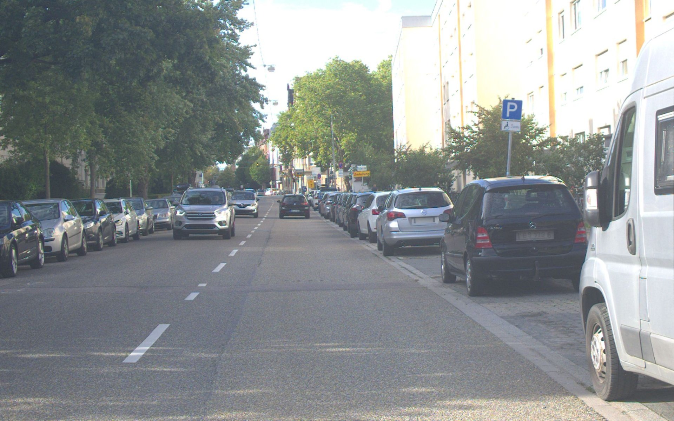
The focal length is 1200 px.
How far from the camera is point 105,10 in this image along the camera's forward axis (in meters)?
34.0

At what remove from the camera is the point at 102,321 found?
547 inches

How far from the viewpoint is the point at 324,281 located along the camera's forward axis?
20.0m

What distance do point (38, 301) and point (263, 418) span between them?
356 inches

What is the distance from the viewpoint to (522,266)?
15657mm

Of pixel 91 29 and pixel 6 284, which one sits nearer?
pixel 6 284

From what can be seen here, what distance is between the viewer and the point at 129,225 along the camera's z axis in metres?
37.6

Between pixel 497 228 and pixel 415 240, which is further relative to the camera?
pixel 415 240

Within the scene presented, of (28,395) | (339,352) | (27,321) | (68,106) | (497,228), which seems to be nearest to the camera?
(28,395)

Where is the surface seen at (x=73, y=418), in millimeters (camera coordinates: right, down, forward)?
(-1746, 1411, 8051)

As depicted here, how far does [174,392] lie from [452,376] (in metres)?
2.22

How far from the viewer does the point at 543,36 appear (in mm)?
62390

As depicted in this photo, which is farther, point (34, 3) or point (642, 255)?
point (34, 3)

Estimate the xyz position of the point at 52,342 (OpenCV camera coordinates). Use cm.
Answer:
(-284, 136, 1210)

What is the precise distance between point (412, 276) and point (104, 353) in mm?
10143

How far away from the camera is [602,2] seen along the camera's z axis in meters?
46.4

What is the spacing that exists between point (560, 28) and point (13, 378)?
165 feet

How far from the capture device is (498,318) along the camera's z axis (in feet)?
45.8

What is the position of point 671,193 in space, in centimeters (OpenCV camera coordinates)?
(186, -7, 667)

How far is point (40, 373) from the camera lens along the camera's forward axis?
9.94 metres

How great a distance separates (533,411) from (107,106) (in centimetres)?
3706

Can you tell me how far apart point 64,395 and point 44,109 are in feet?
147

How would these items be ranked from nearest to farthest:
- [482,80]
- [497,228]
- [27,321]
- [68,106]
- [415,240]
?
[27,321]
[497,228]
[415,240]
[68,106]
[482,80]
